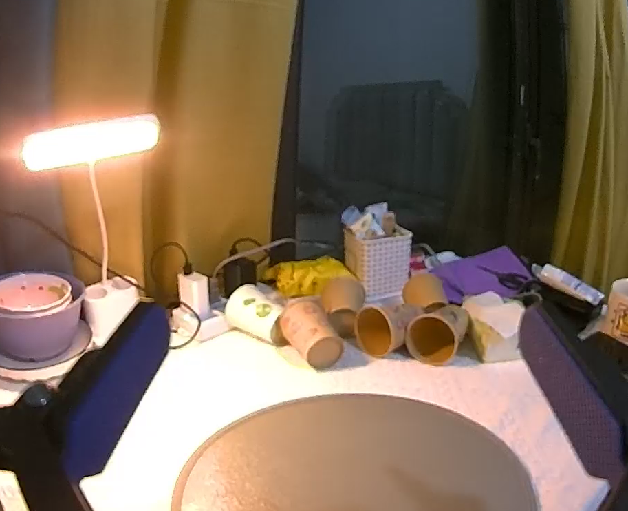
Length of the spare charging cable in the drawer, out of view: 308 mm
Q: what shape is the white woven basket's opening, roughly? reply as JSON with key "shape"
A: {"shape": "rectangular"}
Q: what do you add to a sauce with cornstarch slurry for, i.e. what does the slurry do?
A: Thickens the sauce
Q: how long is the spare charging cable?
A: 308 mm
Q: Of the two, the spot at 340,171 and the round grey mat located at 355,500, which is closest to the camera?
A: the round grey mat located at 355,500
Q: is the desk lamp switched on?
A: Yes, the lamp is lit.
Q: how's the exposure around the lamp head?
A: Overexposed, blown out to white
